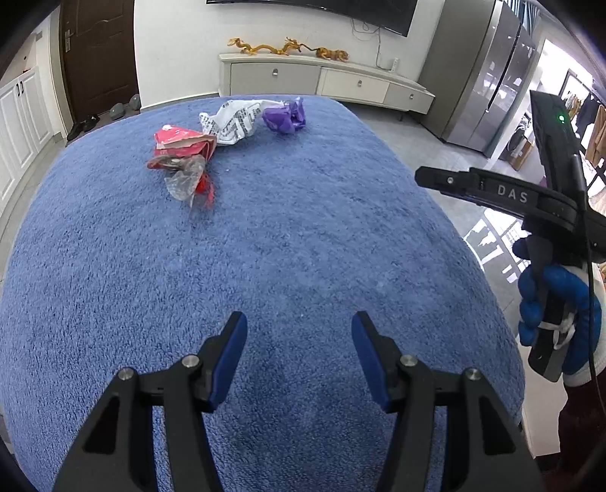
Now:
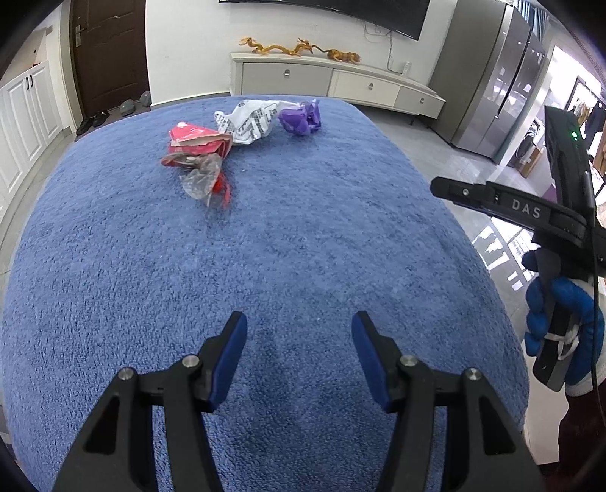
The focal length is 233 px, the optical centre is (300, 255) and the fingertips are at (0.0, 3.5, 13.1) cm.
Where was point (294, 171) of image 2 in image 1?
[278, 169]
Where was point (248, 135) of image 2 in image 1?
[232, 135]
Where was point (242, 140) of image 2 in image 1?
[226, 141]
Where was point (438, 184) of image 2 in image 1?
[422, 174]
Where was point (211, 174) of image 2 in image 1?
[194, 175]
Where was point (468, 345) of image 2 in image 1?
[458, 338]
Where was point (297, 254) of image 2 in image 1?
[280, 251]
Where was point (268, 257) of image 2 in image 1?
[251, 255]
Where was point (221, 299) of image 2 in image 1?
[205, 298]
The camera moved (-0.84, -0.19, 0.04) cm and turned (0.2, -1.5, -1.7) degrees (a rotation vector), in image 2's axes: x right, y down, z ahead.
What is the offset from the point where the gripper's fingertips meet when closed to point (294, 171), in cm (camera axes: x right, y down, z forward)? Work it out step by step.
In image 1: (278, 169)
Lens distortion: small
Corrected for the turn = (278, 169) rotated by (-0.2, 1.5, 1.7) degrees = (287, 170)
Shift in x = 287 - 294 = -7 px, too small to triangulate
Depth by eye ~ 24.2 cm
Right of the camera ~ -0.6 cm
Down from the camera ~ -9.2 cm
Offset = (right, down, depth) - fingertips = (-0.6, -9.2, 24.2) - (0.0, 3.5, 13.1) = (-0.6, -12.7, 11.1) cm
Between the fingers? no
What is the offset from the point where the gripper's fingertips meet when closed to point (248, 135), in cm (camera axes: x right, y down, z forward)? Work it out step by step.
In image 1: (232, 135)
Lens distortion: too large to triangulate
Depth by eye ~ 24.4 cm
Right of the camera ~ -6.1 cm
Down from the camera ~ -14.2 cm
Offset = (right, down, depth) - fingertips = (-6.1, -14.2, 24.4) - (0.0, 3.5, 13.1) = (-6.1, -17.7, 11.3) cm
Between the fingers? no
